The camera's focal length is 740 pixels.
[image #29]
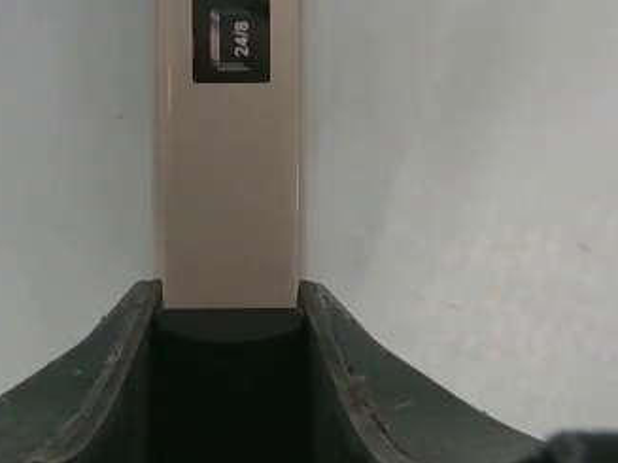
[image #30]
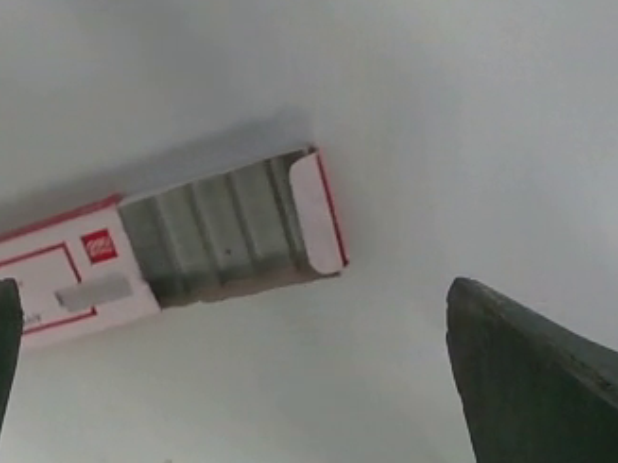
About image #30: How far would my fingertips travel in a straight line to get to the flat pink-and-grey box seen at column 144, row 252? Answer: 0.089 m
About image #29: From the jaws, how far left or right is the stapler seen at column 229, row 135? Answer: Right by 0.002 m
